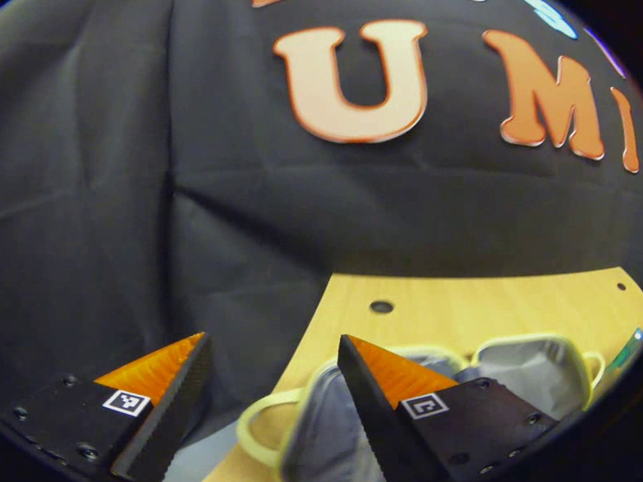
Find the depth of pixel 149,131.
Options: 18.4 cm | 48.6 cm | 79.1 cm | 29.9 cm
48.6 cm
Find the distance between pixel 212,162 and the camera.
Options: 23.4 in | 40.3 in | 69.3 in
23.4 in
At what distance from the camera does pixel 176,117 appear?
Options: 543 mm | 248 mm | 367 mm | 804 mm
543 mm
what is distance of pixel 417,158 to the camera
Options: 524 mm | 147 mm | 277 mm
524 mm
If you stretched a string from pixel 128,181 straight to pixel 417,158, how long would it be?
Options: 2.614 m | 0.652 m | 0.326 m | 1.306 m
0.652 m
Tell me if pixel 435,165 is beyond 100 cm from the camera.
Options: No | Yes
No
